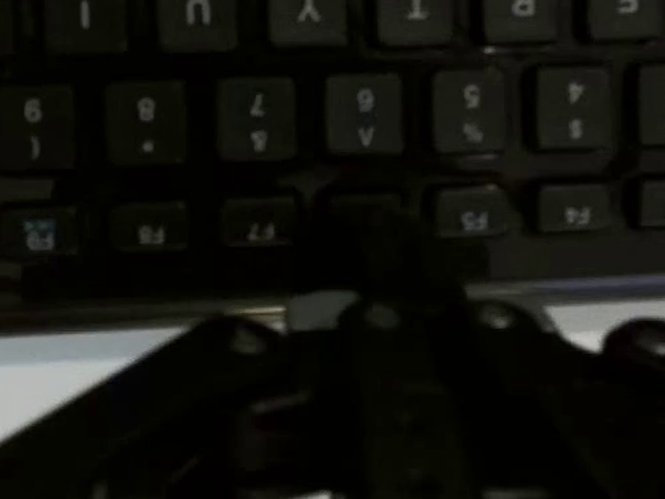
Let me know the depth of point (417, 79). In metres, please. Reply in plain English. The camera sees point (417, 79) at a depth of 0.172 metres.
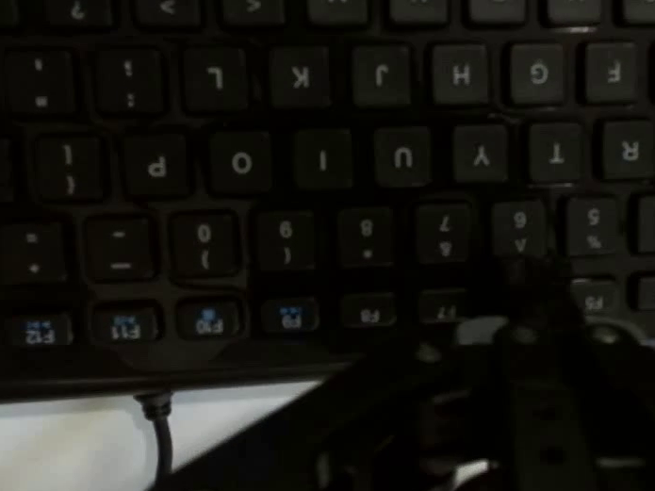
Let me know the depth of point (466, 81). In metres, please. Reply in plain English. The camera sees point (466, 81) at a depth of 0.160 metres.
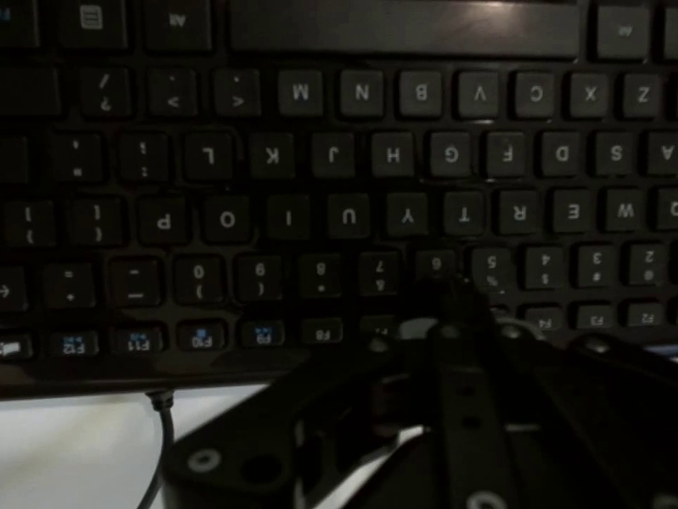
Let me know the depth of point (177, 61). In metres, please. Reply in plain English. The camera sees point (177, 61) at a depth of 0.155 metres.
